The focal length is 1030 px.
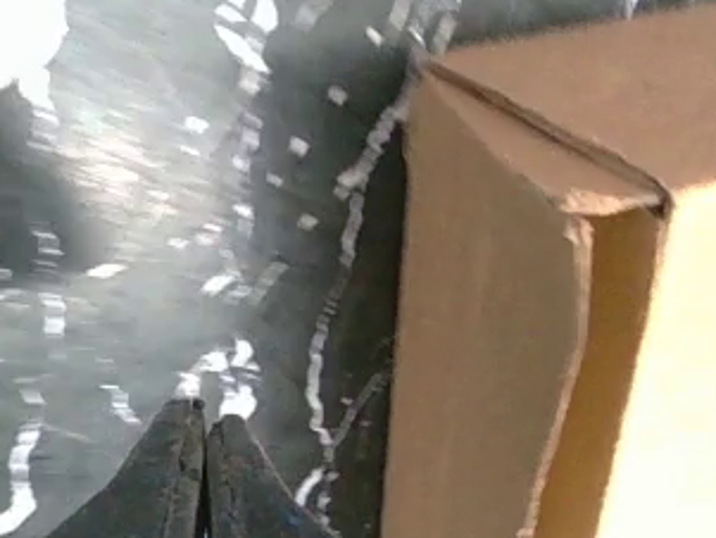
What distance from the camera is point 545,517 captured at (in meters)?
0.17

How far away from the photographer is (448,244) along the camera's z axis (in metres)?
0.17

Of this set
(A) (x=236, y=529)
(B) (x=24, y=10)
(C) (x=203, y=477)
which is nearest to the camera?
(A) (x=236, y=529)

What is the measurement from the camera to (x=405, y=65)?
0.591 ft

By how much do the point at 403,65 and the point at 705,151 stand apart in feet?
0.18

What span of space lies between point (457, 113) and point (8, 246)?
7.4 cm

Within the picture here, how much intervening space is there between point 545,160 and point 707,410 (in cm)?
4.6

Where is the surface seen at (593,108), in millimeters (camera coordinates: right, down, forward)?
(34, -24, 161)

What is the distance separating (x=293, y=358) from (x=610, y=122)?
75 millimetres

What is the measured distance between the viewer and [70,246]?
0.535 feet

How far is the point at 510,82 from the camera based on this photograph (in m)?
0.17

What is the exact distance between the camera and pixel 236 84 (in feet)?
0.54

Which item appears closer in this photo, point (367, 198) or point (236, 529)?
point (236, 529)

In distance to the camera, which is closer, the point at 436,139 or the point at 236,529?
the point at 236,529

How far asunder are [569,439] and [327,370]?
5.7cm

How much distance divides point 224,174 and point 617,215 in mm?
64

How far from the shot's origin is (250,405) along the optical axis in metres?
0.20

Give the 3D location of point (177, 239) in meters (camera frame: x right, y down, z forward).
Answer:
(-0.031, -0.005, 0.173)

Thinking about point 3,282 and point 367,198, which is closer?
point 3,282

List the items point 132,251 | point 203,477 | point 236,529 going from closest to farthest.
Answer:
point 236,529 < point 203,477 < point 132,251

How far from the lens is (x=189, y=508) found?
10.3cm

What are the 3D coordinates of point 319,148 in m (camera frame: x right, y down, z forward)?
(-0.007, -0.021, 0.179)

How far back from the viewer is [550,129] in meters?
0.16
